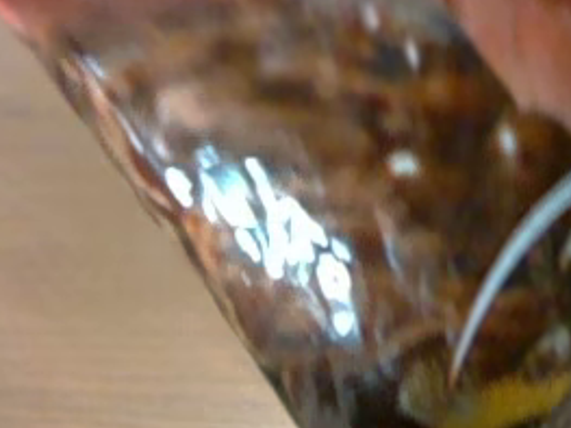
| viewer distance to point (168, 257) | 255 mm |
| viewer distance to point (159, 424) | 258 mm |
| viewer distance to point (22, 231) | 278 mm |
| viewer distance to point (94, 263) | 266 mm |
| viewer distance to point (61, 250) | 271 mm |
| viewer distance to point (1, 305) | 283 mm |
